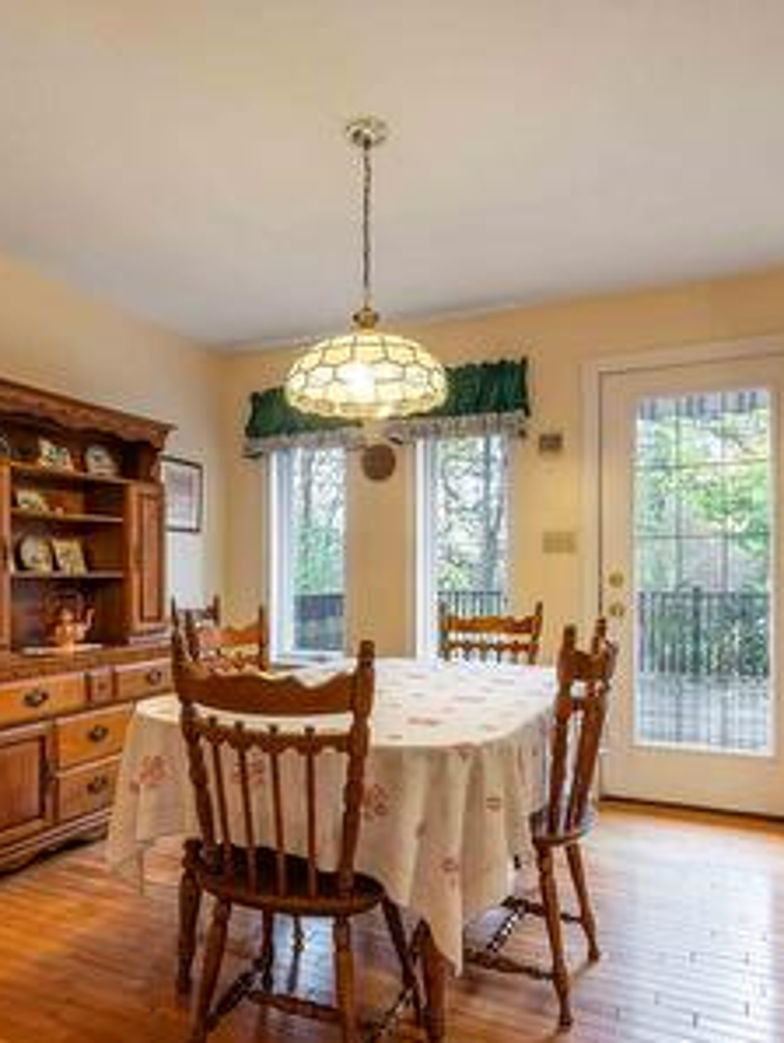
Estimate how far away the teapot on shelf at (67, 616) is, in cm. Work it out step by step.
Endpoints: (69, 590), (69, 650)
Physical size ≈ 26.6 cm
Apparent size = 650 − 590 = 60 px
Focal length ≈ 860 px
Depth = focal length × physical size ÷ apparent size = 860 × 26.6 ÷ 60 = 381.3 cm
